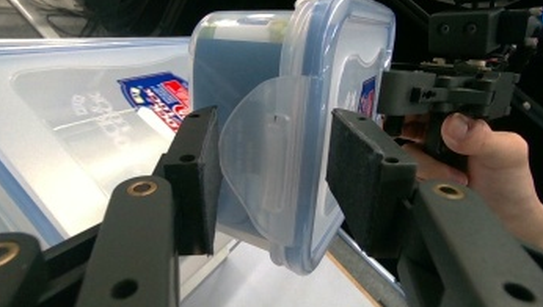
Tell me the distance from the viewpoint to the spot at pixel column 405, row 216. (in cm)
7.9 centimeters.
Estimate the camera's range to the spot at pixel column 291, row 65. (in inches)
4.5 inches.
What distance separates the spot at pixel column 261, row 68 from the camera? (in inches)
5.1 inches.
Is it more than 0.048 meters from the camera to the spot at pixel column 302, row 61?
Yes.
